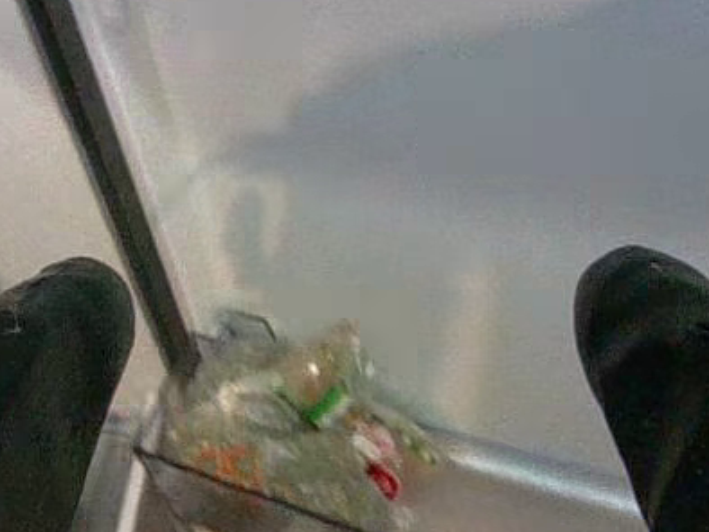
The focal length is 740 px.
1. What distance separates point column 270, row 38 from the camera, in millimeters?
It's roughly 342 mm from the lens.
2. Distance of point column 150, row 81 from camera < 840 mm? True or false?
true
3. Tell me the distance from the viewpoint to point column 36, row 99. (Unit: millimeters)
It's roughly 381 mm from the lens.
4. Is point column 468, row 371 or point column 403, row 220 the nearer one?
Point column 403, row 220, I think.
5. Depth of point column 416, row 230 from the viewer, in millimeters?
Somewhere near 403 mm.
